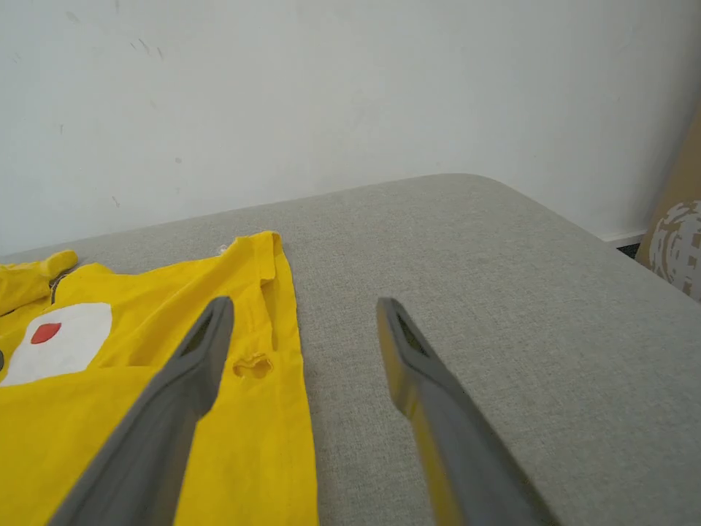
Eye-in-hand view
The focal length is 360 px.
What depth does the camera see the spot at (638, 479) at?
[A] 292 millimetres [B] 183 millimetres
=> B
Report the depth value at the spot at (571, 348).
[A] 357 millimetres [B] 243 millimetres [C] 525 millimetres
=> B
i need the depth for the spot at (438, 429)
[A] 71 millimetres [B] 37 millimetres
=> A
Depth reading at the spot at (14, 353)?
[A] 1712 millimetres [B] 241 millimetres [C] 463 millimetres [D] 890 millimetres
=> B
